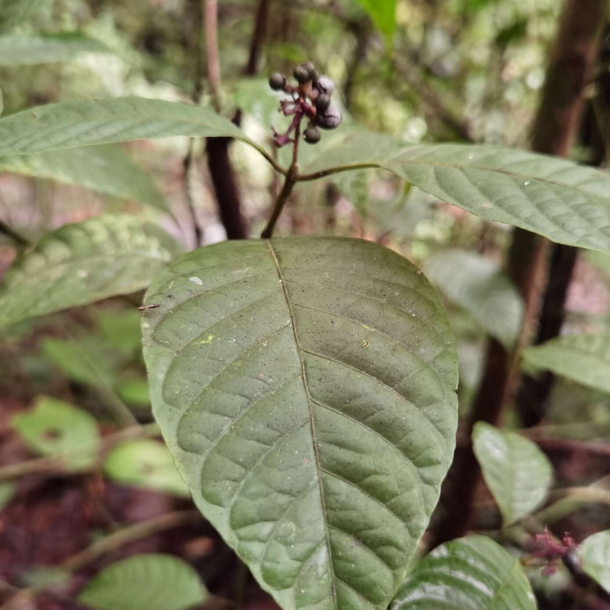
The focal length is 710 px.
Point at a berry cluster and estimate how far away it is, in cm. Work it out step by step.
Pixel: (306, 103)
Edges: (302, 64), (310, 142)
Size in pixels = sqrt((310 - 302)^2 + (142 - 64)^2) = 78 px
Actual size ≈ 2.5 cm
Distance = focal length * actual size / size in pixels = 710 * 2.5 / 78 = 22.8 cm
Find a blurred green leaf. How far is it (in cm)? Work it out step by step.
Pixel: (145, 588)
Edges: (80, 591), (203, 584)
Size in pixels = sqrt((203 - 80)^2 + (591 - 584)^2) = 123 px
Actual size ≈ 7.4 cm
Distance = focal length * actual size / size in pixels = 710 * 7.4 / 123 = 42.7 cm
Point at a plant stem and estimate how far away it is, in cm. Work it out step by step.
Pixel: (284, 189)
Edges: (268, 238), (298, 124)
Size in pixels = sqrt((298 - 268)^2 + (238 - 124)^2) = 118 px
Actual size ≈ 3.8 cm
Distance = focal length * actual size / size in pixels = 710 * 3.8 / 118 = 22.9 cm
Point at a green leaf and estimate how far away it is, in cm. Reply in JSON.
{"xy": [308, 420], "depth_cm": 18.3}
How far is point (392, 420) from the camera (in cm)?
18.8
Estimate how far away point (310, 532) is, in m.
0.171
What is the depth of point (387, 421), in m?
0.188
